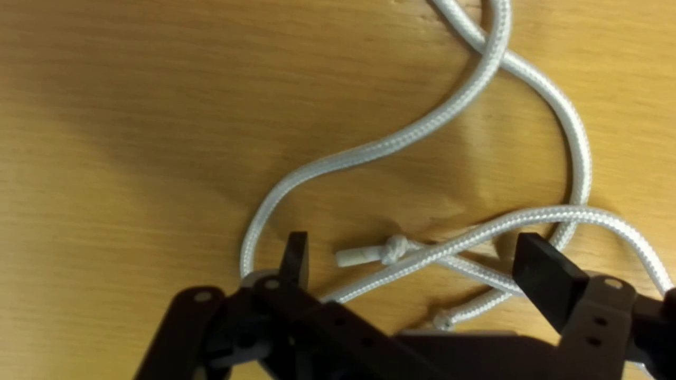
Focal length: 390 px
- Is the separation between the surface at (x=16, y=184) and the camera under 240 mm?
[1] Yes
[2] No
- 1
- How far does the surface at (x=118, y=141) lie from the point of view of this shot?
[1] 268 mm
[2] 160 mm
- 2
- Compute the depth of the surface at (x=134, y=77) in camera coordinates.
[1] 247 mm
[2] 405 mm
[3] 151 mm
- 3
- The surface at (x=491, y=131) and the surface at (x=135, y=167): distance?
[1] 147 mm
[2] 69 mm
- 1
